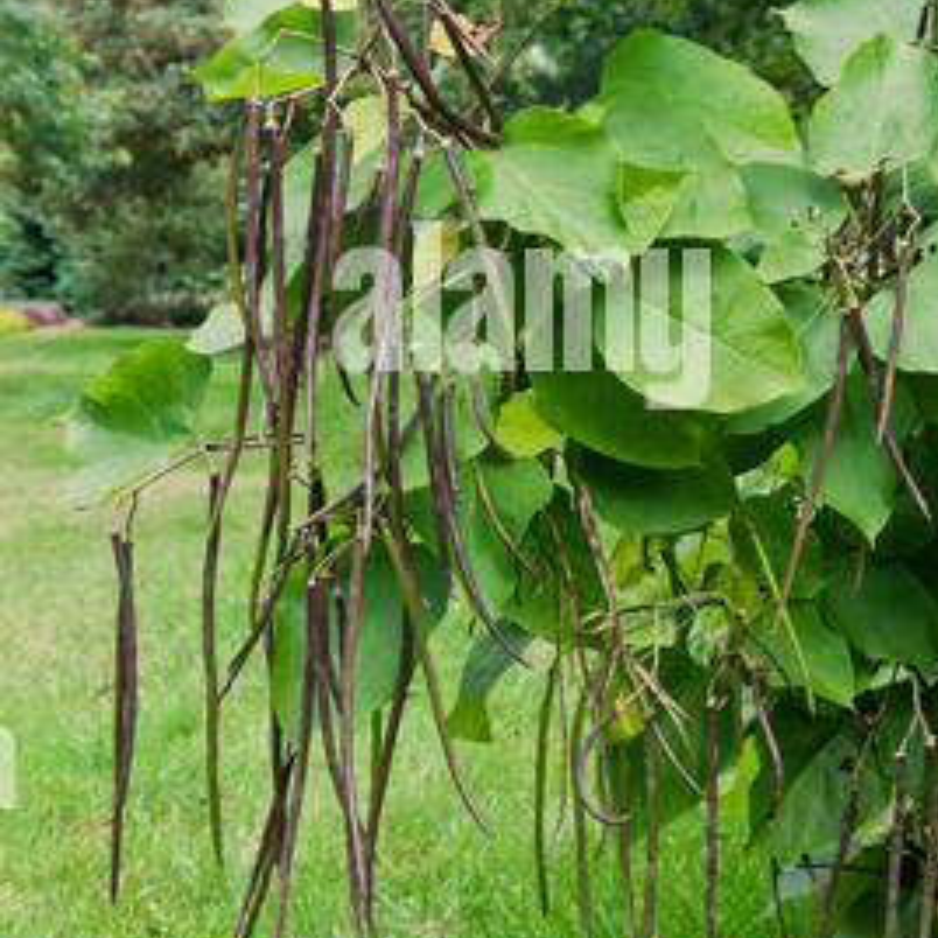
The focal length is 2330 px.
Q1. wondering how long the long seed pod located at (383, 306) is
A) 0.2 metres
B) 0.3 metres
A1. B)

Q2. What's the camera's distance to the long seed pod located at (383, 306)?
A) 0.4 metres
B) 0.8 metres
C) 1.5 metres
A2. C)

